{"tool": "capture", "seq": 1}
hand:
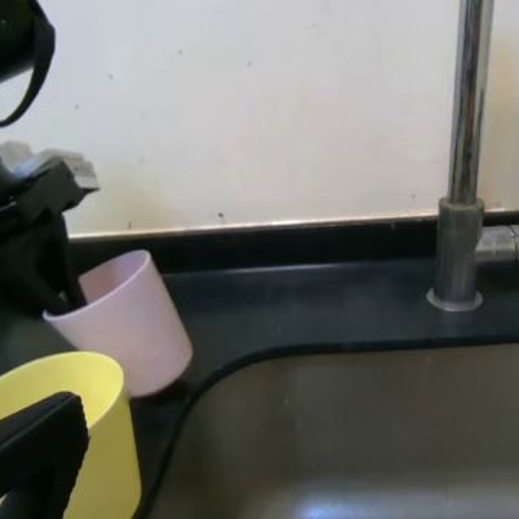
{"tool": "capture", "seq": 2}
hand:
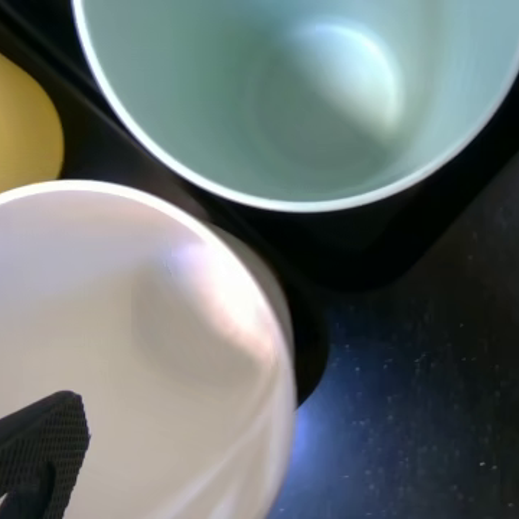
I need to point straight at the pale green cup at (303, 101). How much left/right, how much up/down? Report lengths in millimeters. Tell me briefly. Jog 5 mm to the left and 48 mm up.
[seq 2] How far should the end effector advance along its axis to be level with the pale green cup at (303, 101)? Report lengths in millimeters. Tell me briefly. Looks like 88 mm.
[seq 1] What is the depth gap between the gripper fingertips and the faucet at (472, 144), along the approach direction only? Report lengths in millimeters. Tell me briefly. Approximately 296 mm.
